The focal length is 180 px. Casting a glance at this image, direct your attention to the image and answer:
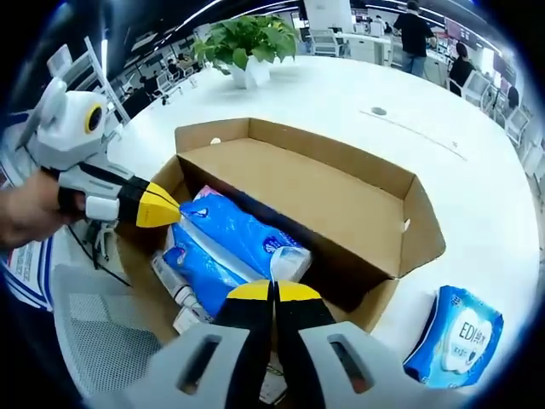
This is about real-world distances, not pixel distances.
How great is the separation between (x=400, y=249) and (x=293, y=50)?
62.7cm

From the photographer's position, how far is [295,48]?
43.7 cm

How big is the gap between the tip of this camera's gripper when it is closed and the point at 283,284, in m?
0.028

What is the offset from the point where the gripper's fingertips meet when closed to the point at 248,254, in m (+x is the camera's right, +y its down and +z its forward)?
(-0.030, -0.015, 0.005)

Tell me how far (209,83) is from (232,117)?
607 millimetres

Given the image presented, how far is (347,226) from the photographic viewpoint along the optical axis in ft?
0.440

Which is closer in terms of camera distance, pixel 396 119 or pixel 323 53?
pixel 396 119

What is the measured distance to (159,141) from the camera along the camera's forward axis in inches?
20.01

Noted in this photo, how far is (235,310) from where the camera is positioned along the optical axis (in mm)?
72

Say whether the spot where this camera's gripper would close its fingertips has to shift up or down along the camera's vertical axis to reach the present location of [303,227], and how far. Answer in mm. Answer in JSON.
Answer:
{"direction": "up", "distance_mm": 36}

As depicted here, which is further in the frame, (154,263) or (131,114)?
(131,114)

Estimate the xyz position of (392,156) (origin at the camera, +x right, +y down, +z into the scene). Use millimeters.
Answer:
(208, -79, 257)

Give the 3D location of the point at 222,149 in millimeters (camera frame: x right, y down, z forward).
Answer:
(-77, -80, 259)

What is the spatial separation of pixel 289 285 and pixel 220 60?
0.659 meters

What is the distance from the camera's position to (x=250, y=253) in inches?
5.24

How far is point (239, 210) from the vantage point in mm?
159

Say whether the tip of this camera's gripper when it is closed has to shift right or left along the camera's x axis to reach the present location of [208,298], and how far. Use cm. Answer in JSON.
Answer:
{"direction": "left", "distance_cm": 6.3}

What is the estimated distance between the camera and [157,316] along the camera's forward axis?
12.1 cm

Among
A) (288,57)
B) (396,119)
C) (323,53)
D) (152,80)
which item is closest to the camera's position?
(396,119)

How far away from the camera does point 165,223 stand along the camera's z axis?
0.474 ft

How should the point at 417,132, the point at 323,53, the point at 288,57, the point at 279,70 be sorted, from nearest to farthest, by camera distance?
1. the point at 417,132
2. the point at 279,70
3. the point at 288,57
4. the point at 323,53

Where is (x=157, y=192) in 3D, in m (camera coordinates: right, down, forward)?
(-0.112, -0.008, 0.147)

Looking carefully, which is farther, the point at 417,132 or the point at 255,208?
the point at 417,132

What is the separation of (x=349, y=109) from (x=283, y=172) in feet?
0.967

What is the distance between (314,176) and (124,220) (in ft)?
0.680

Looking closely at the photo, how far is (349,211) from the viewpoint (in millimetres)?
153

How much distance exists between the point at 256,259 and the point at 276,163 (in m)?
0.139
